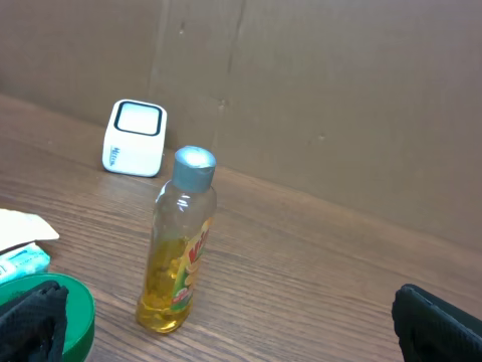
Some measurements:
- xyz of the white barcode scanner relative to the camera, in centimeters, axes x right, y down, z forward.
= (-16.1, -6.9, 51.0)
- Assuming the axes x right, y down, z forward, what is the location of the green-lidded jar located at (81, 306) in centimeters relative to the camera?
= (-9.4, 7.6, 19.5)
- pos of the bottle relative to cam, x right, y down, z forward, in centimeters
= (-3.8, 1.5, 23.9)
